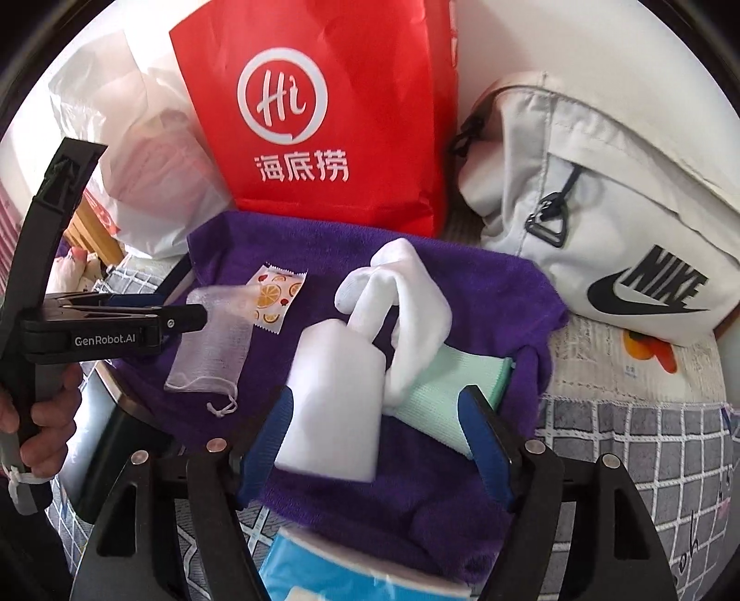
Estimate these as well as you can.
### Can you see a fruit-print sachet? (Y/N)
Y

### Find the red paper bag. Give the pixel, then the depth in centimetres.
(324, 116), 16.7 cm

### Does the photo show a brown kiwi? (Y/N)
N

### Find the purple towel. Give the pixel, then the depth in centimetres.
(481, 287), 20.7 cm

